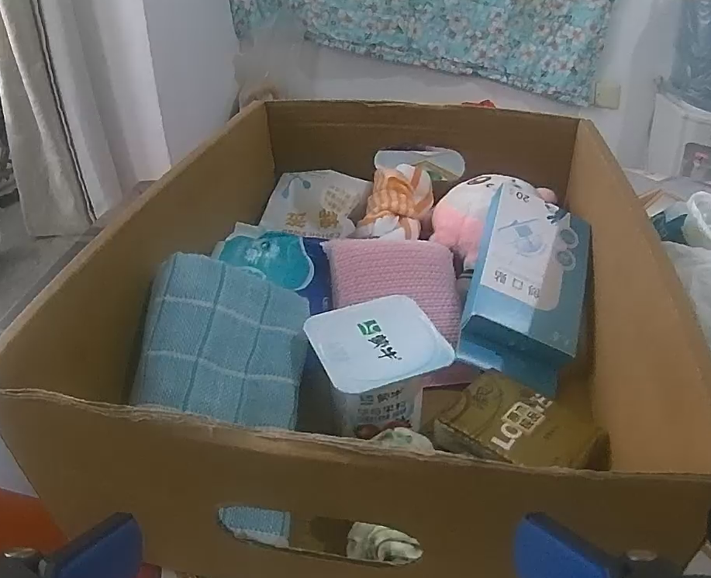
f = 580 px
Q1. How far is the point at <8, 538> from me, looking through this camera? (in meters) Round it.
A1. 0.41

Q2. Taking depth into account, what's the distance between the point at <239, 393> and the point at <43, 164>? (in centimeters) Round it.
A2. 152

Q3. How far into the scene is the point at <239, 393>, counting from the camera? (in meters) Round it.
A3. 0.31

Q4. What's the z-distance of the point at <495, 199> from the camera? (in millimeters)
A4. 406

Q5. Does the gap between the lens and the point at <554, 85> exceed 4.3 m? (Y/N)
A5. N

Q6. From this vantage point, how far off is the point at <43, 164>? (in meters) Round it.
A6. 1.50

